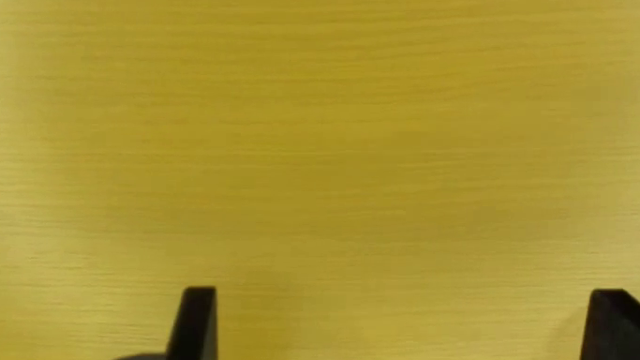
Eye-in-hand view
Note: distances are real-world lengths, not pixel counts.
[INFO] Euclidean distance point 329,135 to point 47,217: 223 mm
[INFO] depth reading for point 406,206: 511 mm
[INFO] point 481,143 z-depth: 493 mm
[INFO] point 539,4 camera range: 457 mm
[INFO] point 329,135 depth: 488 mm
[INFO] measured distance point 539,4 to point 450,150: 110 mm
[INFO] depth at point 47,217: 511 mm
